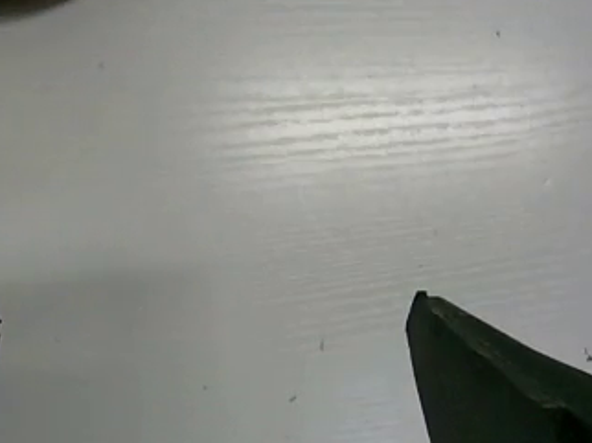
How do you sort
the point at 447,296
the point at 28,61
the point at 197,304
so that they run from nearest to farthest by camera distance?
the point at 28,61, the point at 197,304, the point at 447,296

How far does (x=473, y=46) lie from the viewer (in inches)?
11.30

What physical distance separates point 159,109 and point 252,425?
125 mm

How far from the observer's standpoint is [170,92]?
259 mm

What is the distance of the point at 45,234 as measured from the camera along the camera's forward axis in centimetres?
25.2

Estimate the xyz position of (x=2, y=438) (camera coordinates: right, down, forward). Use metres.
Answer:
(-0.107, 0.079, 0.253)

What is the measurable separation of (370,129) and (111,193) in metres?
0.10

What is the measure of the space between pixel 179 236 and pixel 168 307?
27 millimetres

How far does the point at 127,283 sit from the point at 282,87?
9.3 centimetres

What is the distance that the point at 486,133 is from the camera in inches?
11.44

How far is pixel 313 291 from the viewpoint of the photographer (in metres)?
0.28

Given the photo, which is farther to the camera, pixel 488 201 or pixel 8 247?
pixel 488 201

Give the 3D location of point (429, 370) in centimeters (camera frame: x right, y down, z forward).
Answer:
(2.5, 2.8, 13.8)

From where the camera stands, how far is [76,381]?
25.8 cm

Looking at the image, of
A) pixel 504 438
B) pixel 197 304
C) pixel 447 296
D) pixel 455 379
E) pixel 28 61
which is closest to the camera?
pixel 504 438

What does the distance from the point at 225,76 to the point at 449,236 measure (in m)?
0.11

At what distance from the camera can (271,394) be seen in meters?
0.28

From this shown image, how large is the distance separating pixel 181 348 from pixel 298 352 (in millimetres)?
45

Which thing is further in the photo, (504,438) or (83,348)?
(83,348)

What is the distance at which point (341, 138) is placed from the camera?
0.28 metres

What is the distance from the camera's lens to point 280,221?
0.27 m

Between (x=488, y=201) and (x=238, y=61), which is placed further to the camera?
(x=488, y=201)

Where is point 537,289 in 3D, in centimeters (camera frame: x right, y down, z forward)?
(9.7, 2.8, 30.1)
